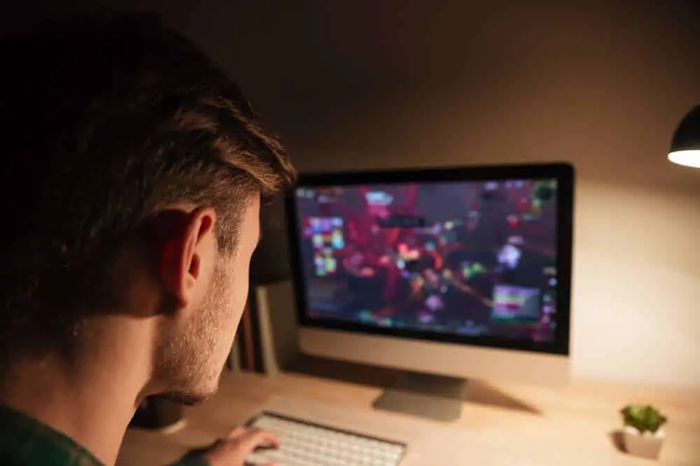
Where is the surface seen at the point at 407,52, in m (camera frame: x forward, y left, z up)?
(1.41, -0.14, 0.45)

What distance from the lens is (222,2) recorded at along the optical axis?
1649mm

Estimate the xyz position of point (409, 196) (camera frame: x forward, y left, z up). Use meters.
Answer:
(1.20, -0.13, 0.08)

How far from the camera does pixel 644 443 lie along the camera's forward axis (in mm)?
1024

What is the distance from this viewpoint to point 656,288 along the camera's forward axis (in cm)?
127

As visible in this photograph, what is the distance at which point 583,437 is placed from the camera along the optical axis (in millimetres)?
1105

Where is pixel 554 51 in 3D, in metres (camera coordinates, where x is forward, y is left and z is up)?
(1.25, -0.45, 0.40)

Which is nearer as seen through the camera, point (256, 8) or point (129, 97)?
point (129, 97)

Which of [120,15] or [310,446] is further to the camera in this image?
[310,446]

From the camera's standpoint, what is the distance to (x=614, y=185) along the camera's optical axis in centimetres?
126

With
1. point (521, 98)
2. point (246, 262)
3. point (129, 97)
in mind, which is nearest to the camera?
point (129, 97)

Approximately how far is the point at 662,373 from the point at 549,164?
0.63 m

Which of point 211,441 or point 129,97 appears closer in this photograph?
point 129,97

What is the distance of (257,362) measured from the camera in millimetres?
1493

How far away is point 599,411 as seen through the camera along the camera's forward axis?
1204 mm

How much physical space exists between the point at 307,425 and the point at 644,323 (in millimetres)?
796

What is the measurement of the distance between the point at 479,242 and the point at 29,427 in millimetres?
860

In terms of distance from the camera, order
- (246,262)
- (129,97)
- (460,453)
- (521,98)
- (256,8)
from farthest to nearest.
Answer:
(256,8) > (521,98) > (460,453) > (246,262) > (129,97)

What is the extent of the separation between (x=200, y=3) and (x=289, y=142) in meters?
0.51

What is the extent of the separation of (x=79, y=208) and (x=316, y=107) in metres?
1.08

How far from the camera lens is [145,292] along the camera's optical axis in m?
0.59

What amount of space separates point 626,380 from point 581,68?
0.73 m

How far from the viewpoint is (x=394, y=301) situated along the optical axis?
1.28 m
